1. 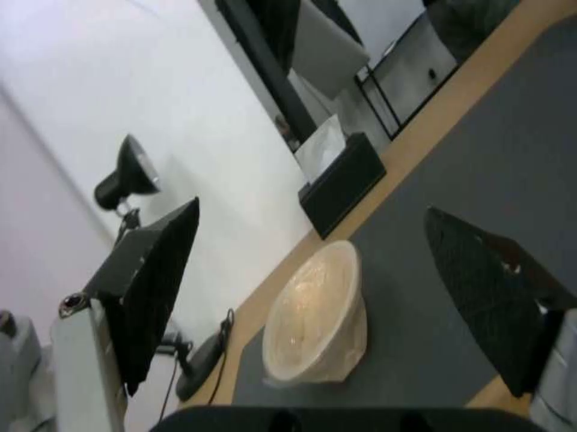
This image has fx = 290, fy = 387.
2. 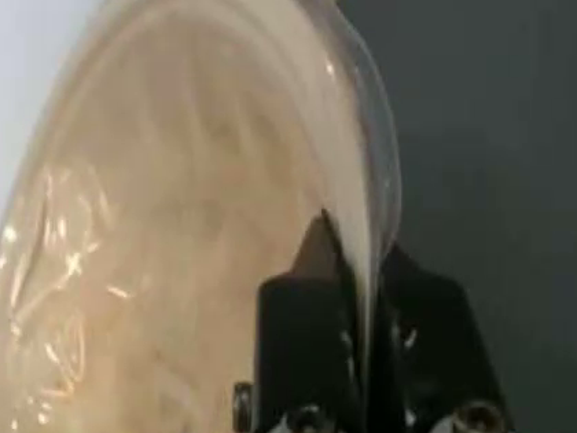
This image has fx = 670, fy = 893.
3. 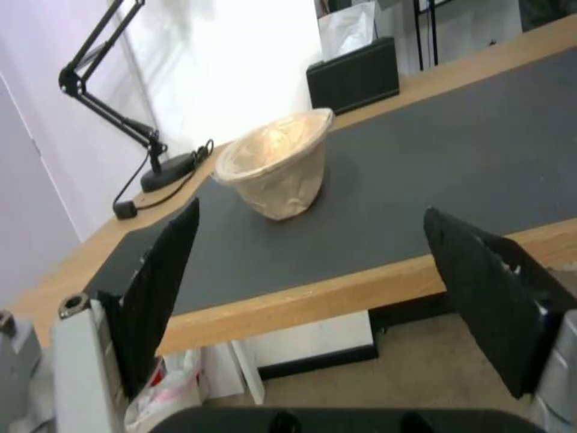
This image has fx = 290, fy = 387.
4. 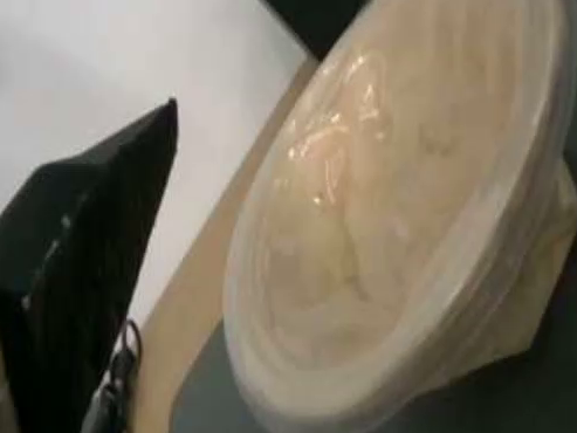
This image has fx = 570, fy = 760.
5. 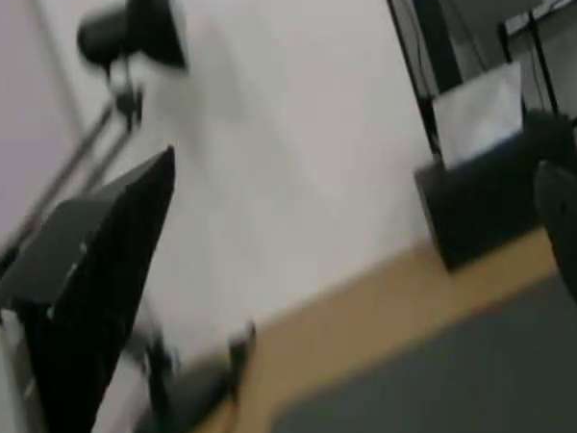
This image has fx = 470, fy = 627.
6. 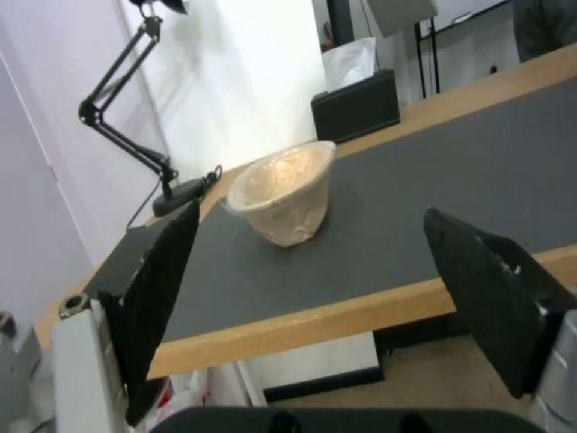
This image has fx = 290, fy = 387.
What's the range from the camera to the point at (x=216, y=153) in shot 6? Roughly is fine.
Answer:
The estimated depth of the point at (x=216, y=153) in shot 6 from the camera is 923 mm.
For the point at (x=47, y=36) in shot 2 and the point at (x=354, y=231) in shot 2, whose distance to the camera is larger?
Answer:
Of the point at (x=47, y=36) in shot 2 and the point at (x=354, y=231) in shot 2, the one with the larger depth is the point at (x=47, y=36) in shot 2.
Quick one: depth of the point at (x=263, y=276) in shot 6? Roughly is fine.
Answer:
The distance from the camera to the point at (x=263, y=276) in shot 6 comes out to 363 mm.
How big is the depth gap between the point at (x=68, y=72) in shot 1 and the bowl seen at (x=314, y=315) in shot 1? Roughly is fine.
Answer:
Taking the bowl seen at (x=314, y=315) in shot 1 as the reference, the point at (x=68, y=72) in shot 1 is farther away by 382 mm.
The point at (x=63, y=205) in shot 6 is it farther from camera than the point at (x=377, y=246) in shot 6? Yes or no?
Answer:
Yes.
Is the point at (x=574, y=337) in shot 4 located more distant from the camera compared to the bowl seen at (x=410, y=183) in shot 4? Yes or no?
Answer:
No.
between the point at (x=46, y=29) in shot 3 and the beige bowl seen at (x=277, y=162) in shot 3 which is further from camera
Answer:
Between the point at (x=46, y=29) in shot 3 and the beige bowl seen at (x=277, y=162) in shot 3, the one lying at greater depth is the point at (x=46, y=29) in shot 3.
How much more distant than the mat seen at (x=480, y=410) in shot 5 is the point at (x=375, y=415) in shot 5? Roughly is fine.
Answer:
Compared with the mat seen at (x=480, y=410) in shot 5, the point at (x=375, y=415) in shot 5 is farther from the lens by 68 mm.
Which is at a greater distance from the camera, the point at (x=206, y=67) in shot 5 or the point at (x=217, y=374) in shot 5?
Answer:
Comparing the point at (x=206, y=67) in shot 5 with the point at (x=217, y=374) in shot 5, the object at greater depth is the point at (x=206, y=67) in shot 5.
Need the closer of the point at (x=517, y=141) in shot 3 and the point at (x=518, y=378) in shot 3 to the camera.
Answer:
Of the point at (x=517, y=141) in shot 3 and the point at (x=518, y=378) in shot 3, the lower depth value goes to the point at (x=518, y=378) in shot 3.
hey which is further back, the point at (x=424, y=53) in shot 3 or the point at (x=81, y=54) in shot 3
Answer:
Between the point at (x=424, y=53) in shot 3 and the point at (x=81, y=54) in shot 3, the object deeper in the scene is the point at (x=424, y=53) in shot 3.
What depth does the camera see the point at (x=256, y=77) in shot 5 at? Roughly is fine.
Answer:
From the lens, the point at (x=256, y=77) in shot 5 is about 763 mm away.
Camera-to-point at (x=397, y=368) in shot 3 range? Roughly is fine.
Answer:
The point at (x=397, y=368) in shot 3 appears at a camera distance of 1095 mm.
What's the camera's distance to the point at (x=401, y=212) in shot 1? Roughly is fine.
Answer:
The distance from the camera to the point at (x=401, y=212) in shot 1 comes out to 502 mm.
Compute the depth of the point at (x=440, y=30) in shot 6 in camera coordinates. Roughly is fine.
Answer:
The distance from the camera to the point at (x=440, y=30) in shot 6 is 2419 mm.
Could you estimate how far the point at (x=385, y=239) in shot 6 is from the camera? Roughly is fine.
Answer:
The distance from the camera to the point at (x=385, y=239) in shot 6 is 331 mm.
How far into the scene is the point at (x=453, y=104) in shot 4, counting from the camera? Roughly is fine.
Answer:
The point at (x=453, y=104) in shot 4 has a depth from the camera of 238 mm.
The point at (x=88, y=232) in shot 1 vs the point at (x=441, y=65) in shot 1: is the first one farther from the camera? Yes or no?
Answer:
No.
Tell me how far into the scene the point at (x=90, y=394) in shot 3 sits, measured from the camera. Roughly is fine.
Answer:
Measured from the camera, the point at (x=90, y=394) in shot 3 is 60 mm away.
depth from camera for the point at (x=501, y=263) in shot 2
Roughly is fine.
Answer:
The point at (x=501, y=263) in shot 2 sits 184 mm from the camera.
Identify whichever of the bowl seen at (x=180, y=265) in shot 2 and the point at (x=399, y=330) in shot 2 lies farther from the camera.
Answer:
Of the two, the bowl seen at (x=180, y=265) in shot 2 and the point at (x=399, y=330) in shot 2, the farther is the bowl seen at (x=180, y=265) in shot 2.
